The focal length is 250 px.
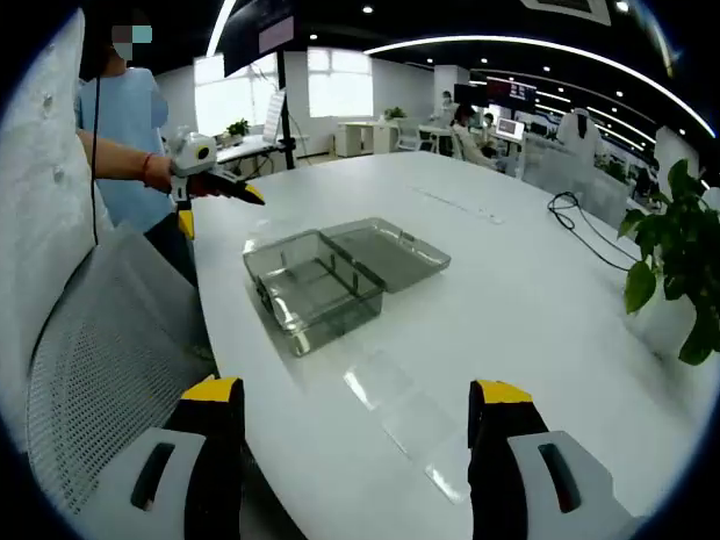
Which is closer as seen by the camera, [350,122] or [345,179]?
[345,179]

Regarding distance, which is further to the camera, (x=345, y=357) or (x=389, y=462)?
(x=345, y=357)

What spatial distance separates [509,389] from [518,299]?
0.251m

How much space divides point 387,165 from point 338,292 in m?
0.747

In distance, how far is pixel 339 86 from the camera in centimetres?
422.8

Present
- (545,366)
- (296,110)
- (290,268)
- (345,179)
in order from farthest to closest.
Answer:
1. (296,110)
2. (345,179)
3. (290,268)
4. (545,366)

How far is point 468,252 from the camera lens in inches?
15.20

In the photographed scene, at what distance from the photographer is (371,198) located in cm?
59.1

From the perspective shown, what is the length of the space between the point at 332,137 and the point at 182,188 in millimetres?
5276

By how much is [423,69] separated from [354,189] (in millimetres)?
6733

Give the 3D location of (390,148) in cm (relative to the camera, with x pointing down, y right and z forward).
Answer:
(-195.0, 49.4, 357.2)

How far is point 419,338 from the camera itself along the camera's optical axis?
24.9cm

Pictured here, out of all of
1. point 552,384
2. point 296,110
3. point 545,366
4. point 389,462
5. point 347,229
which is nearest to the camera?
point 389,462

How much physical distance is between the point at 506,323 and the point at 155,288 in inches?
17.40

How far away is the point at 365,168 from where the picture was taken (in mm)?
854

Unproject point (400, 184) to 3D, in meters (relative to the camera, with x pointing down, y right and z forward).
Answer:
(-0.256, 0.119, 0.694)

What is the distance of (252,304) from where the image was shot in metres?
0.292

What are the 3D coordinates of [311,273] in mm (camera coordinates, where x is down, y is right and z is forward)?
(5, -68, 341)

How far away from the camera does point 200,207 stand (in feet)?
2.042

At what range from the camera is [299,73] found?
3.705 meters

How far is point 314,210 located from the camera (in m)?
0.529

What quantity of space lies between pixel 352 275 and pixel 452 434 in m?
0.211

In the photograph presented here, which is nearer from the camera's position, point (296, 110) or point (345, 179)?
point (345, 179)
